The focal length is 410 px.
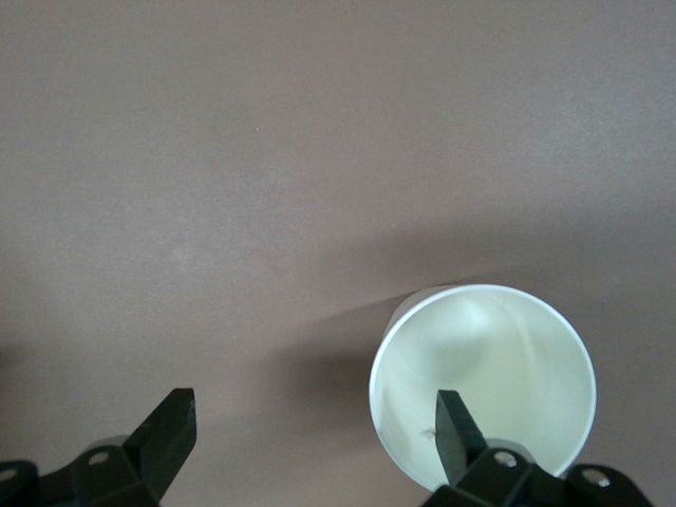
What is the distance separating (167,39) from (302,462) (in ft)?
0.804

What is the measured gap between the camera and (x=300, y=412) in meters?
0.227

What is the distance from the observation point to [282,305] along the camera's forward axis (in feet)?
0.738

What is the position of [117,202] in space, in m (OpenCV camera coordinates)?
(-0.125, -0.031, 0.227)

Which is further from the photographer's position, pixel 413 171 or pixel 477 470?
pixel 413 171

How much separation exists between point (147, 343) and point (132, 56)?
0.523ft

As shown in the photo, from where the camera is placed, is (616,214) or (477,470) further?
(616,214)

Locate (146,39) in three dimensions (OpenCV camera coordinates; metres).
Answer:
(-0.107, -0.120, 0.223)

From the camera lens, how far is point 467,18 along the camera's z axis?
215 mm

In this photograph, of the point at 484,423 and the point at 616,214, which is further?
the point at 616,214

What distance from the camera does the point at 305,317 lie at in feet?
0.737

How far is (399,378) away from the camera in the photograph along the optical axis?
21.1cm

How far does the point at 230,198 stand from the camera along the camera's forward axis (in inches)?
8.82

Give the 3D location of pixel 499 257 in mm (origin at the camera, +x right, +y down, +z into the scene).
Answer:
(85, 0, 219)

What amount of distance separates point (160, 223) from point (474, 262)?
0.570 ft

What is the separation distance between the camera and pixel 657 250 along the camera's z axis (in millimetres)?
216

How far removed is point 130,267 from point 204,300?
0.150 feet

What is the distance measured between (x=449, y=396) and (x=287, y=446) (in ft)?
0.405

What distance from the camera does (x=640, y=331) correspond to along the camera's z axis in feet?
0.713

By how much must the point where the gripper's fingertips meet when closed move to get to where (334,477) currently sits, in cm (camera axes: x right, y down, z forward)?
(0.6, 6.1, 6.3)

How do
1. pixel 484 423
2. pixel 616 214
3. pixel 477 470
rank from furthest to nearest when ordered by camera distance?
pixel 616 214, pixel 484 423, pixel 477 470

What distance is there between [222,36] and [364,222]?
0.127 m

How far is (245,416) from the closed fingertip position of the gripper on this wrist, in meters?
0.082

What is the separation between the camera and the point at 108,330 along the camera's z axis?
23.0cm

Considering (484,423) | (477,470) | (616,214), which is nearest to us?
(477,470)

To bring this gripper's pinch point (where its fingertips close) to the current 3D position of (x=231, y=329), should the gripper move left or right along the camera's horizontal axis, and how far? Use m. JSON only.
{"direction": "left", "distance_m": 0.050}

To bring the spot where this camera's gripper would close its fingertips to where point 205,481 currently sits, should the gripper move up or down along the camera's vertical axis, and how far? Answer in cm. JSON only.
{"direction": "down", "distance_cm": 6.4}
